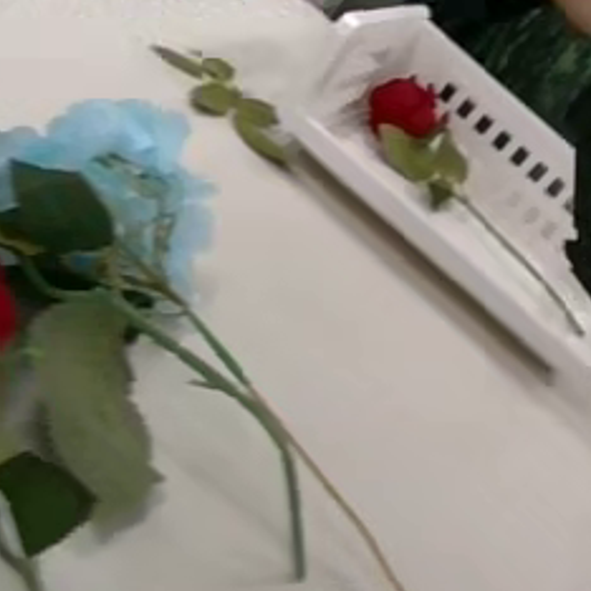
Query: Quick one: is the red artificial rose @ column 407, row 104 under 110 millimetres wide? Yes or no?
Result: Yes
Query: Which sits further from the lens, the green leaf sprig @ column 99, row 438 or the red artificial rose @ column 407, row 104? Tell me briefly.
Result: The red artificial rose, by depth.
